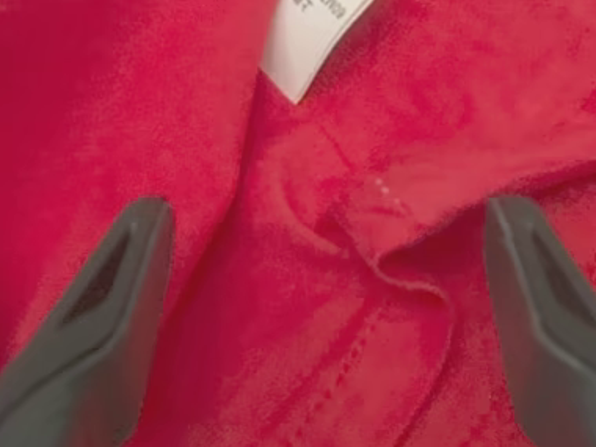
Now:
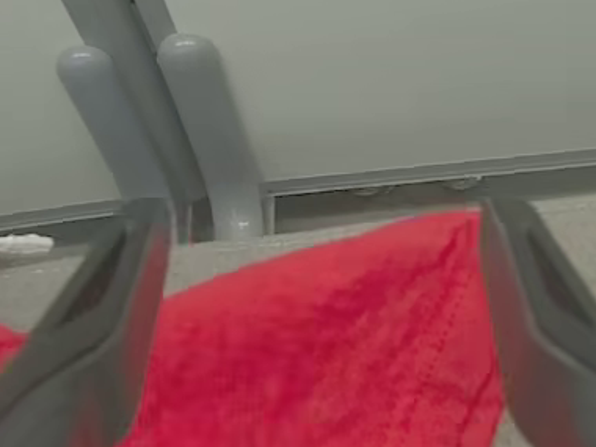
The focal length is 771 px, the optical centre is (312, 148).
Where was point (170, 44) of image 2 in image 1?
out of view
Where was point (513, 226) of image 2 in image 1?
on the gripper
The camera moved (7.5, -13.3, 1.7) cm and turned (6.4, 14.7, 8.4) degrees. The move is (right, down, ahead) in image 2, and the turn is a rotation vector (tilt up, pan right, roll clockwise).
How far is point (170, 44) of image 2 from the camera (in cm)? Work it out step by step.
In image 1: out of view, so can't triangulate
Estimated depth ≈ 49.0 cm
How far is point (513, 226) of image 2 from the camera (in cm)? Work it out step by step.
In image 1: it moves with the camera, so can't triangulate
Estimated depth ≈ 10.0 cm
